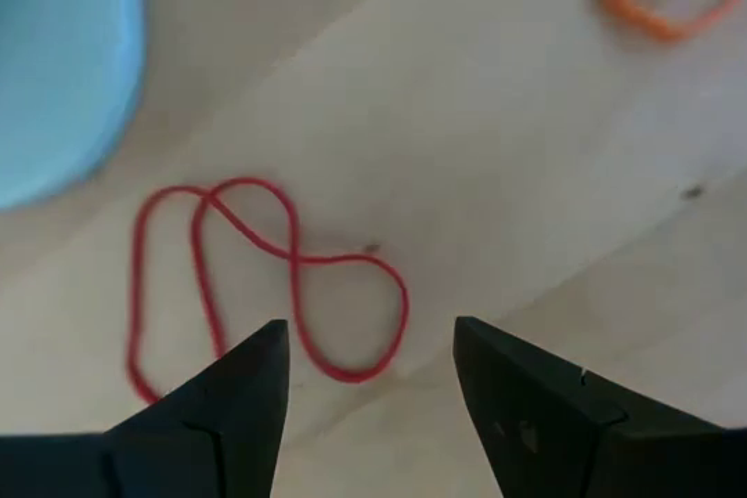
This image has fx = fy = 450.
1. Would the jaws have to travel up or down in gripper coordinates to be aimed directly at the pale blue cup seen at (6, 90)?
up
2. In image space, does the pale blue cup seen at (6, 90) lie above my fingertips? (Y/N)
Y
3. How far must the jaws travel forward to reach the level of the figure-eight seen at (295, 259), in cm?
2.8 cm
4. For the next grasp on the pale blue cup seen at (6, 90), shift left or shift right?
left
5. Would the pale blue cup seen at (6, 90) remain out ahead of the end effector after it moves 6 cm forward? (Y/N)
N
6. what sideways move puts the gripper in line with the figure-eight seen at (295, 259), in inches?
0.8 in to the left
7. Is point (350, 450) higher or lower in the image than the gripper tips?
lower
